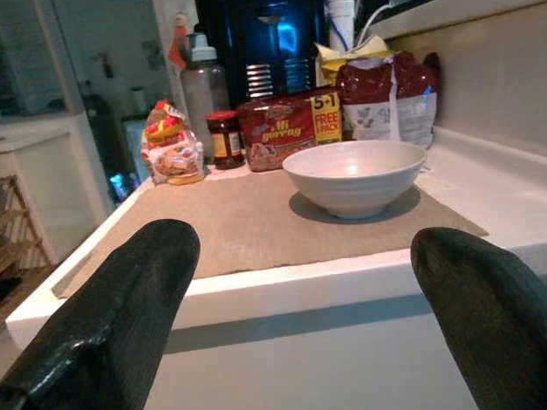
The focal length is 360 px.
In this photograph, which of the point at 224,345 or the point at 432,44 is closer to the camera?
the point at 224,345

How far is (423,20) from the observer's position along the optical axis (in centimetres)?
57.9

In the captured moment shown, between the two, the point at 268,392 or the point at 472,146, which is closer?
the point at 268,392

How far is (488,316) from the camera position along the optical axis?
2.76 inches

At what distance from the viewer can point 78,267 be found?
1.259 ft

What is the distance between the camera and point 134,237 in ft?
0.277

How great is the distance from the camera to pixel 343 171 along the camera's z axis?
18.98 inches

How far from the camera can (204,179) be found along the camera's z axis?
656mm

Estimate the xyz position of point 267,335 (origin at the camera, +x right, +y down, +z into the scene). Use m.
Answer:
(-0.006, 0.127, 0.347)

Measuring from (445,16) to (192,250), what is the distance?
0.577 metres

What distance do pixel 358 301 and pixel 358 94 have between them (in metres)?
0.406

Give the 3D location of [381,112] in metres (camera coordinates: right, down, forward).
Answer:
(0.185, -0.158, 0.610)

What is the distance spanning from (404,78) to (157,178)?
46.0cm

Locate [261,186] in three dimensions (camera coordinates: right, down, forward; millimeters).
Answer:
(-20, -30, 573)

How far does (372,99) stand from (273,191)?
0.240m

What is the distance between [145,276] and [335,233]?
325 mm

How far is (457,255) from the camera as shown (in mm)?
81

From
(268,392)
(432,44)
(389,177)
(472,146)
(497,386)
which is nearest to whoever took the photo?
(497,386)

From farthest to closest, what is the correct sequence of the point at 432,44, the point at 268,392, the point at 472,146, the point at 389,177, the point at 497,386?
the point at 432,44 → the point at 472,146 → the point at 268,392 → the point at 389,177 → the point at 497,386

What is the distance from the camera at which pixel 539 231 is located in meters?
0.331

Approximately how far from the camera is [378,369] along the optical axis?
1.257ft

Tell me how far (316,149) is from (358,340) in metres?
0.245
